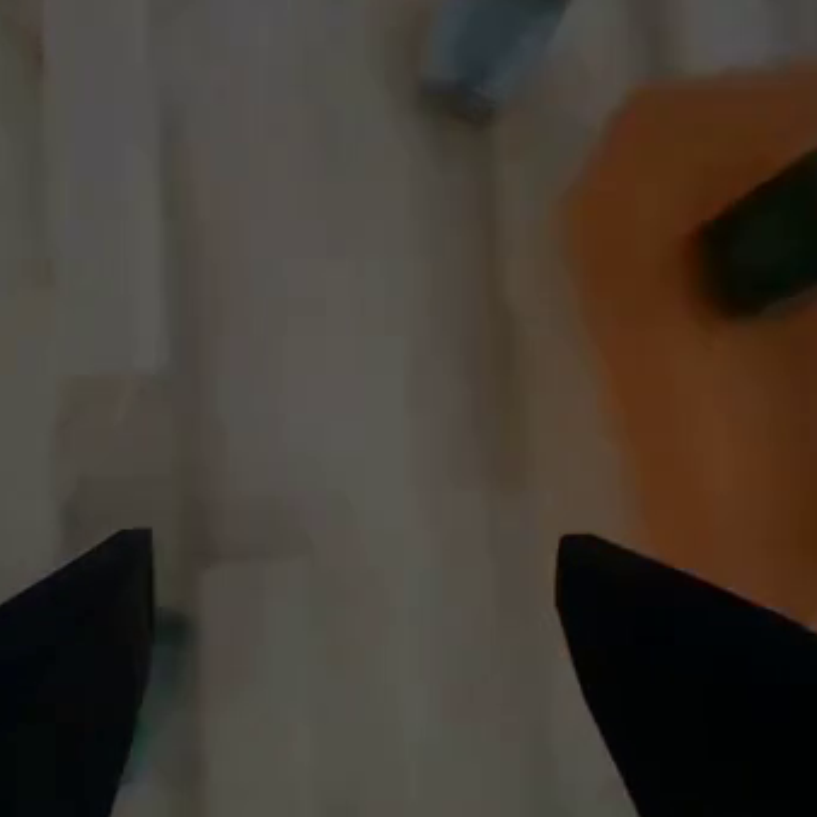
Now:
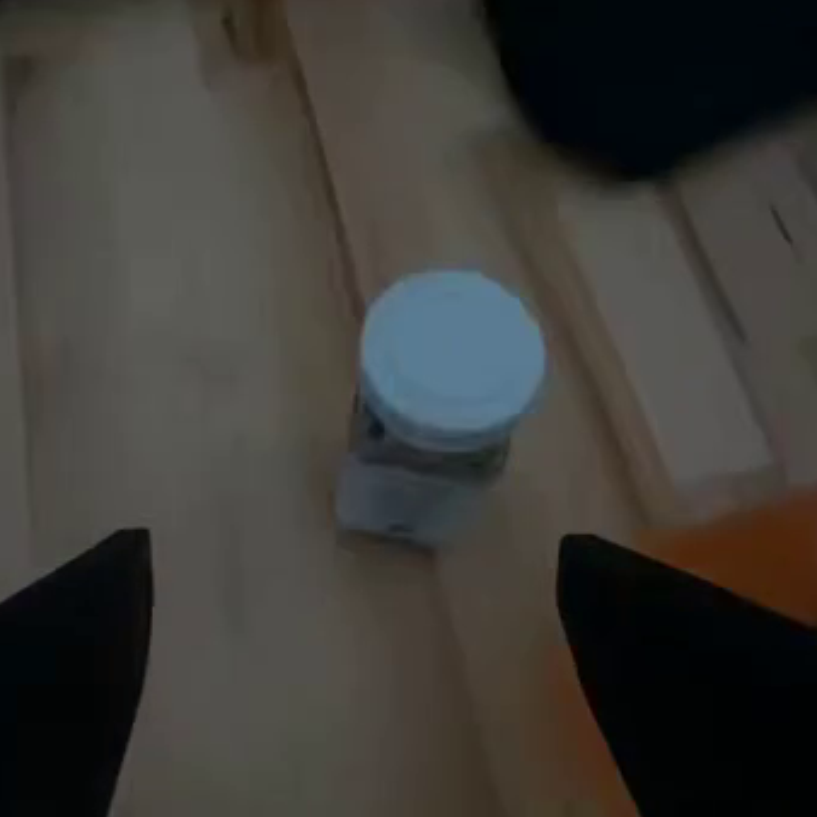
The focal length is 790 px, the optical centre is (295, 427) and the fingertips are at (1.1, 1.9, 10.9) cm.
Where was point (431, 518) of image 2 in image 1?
[499, 62]
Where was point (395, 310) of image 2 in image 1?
out of view
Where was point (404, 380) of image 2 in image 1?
out of view
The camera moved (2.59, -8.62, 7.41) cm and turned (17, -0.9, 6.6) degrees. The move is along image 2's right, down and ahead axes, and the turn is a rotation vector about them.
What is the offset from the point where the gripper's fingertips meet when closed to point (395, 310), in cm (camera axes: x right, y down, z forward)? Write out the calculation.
In image 1: out of view, so can't triangulate
Estimated depth ≈ 19.3 cm
Right of the camera = (x − centre x) × depth / focal length = (395 − 295) × 19.3 / 790 = 2.4 cm
Down from the camera = (y − centre y) × depth / focal length = (310 − 427) × 19.3 / 790 = -2.9 cm
Offset = (right, down, depth) − fingertips = (2.4, -2.9, 19.3) − (1.1, 1.9, 10.9) = (1.3, -4.8, 8.4) cm
Between the fingers? no
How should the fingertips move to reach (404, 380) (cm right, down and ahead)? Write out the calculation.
In image 1: out of view, so can't triangulate
Estimated depth ≈ 18.6 cm
Right of the camera = (x − centre x) × depth / focal length = (404 − 295) × 18.6 / 790 = 2.6 cm
Down from the camera = (y − centre y) × depth / focal length = (380 − 427) × 18.6 / 790 = -1.1 cm
Offset = (right, down, depth) − fingertips = (2.6, -1.1, 18.6) − (1.1, 1.9, 10.9) = (1.5, -3.0, 7.7) cm
Between the fingers? no
